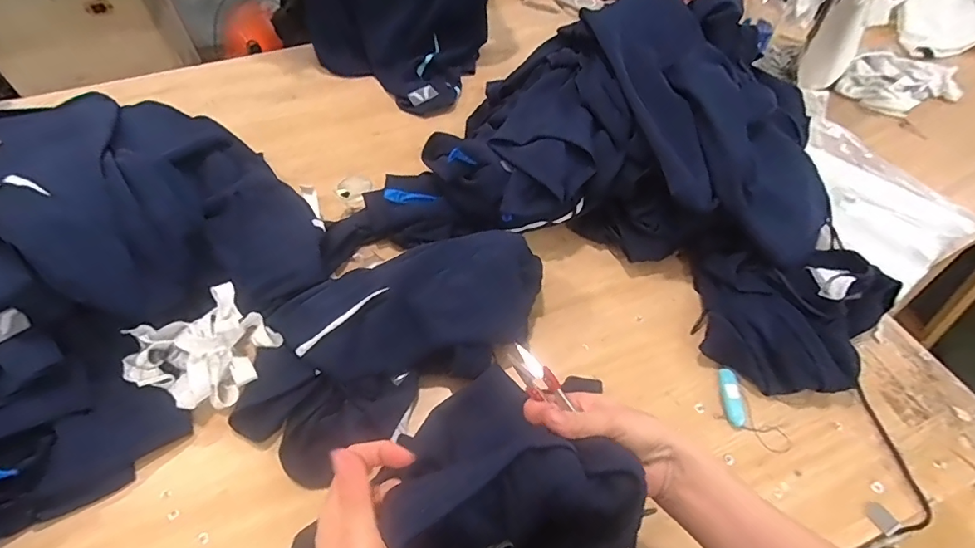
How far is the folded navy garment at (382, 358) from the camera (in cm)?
58.8
